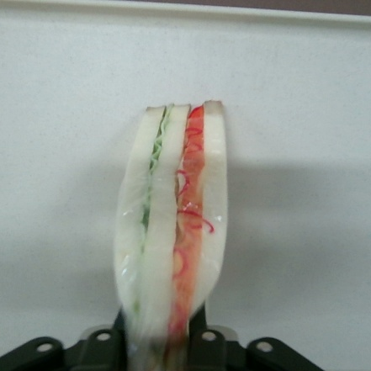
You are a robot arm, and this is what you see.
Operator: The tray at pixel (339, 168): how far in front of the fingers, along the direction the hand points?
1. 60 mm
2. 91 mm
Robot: 1
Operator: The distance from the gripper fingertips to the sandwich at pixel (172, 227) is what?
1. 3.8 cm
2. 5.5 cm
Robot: 2
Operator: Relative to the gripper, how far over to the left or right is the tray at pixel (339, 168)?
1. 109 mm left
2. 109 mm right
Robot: 2
